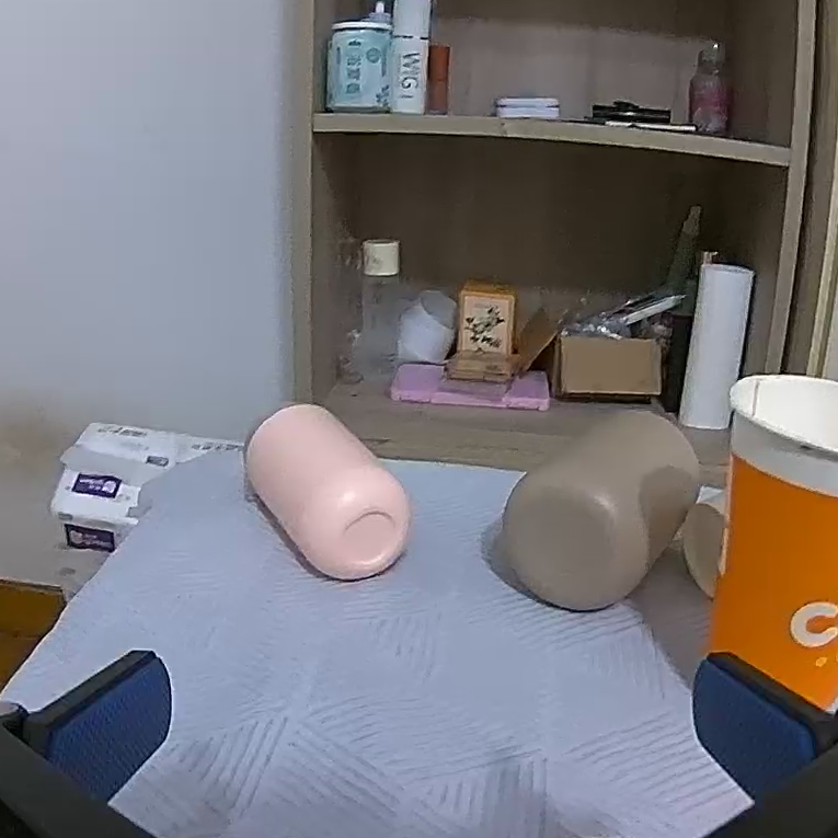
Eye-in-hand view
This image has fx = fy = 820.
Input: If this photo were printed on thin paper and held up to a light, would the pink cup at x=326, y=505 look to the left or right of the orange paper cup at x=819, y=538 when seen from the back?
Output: right
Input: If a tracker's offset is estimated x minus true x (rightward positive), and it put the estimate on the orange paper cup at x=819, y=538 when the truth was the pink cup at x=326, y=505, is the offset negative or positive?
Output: positive
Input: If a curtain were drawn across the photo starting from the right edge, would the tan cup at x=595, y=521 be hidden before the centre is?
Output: yes
